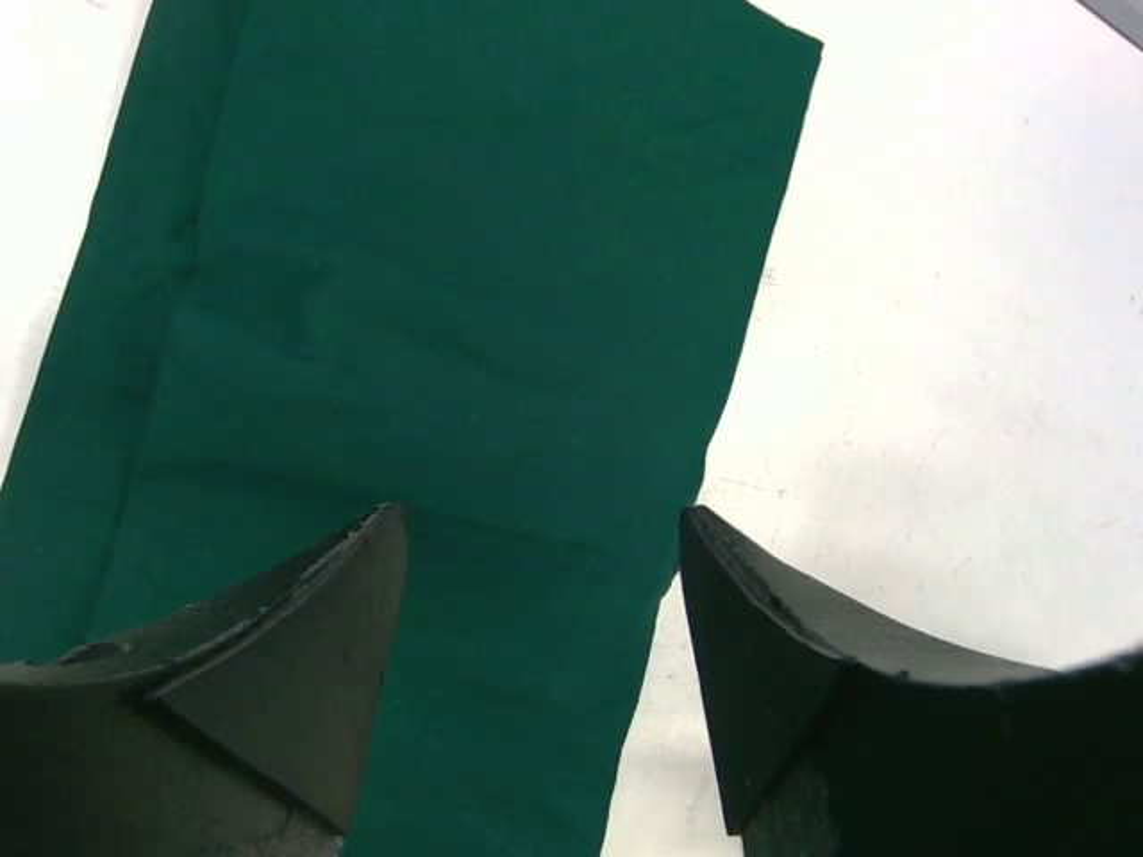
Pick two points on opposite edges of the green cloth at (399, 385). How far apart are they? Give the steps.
Actual size: about 31.8 cm
Opposite edges: (66, 292), (701, 471)
Apparent size = sqrt((701 - 66)^2 + (471 - 292)^2) = 660 px
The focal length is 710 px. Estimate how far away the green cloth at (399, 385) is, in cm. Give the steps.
Distance from the camera = focal length * actual size / apparent size = 710 * 31.8 / 660 = 34.2 cm
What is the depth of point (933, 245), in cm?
45.8
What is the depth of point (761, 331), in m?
0.41
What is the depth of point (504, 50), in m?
0.34
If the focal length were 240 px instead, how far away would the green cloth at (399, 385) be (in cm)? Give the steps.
Distance from the camera = focal length * actual size / apparent size = 240 * 31.8 / 660 = 11.6 cm
